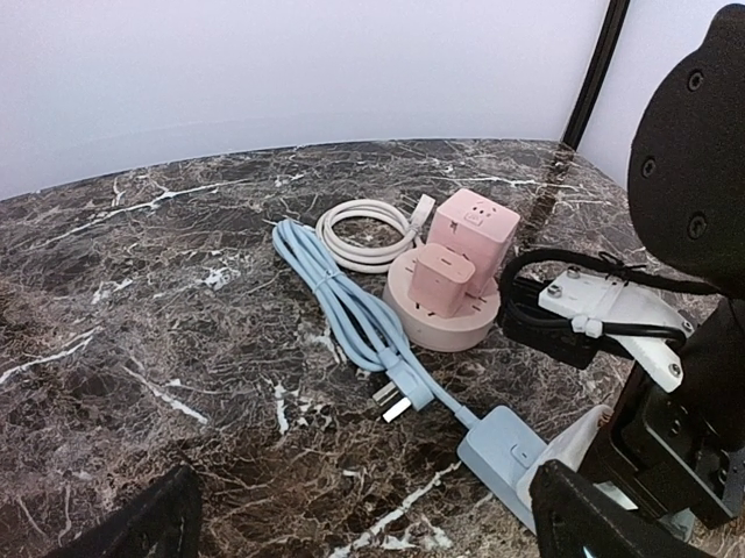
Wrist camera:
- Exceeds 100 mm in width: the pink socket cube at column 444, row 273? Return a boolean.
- false
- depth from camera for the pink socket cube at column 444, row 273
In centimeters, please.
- Its depth is about 28.2 cm.
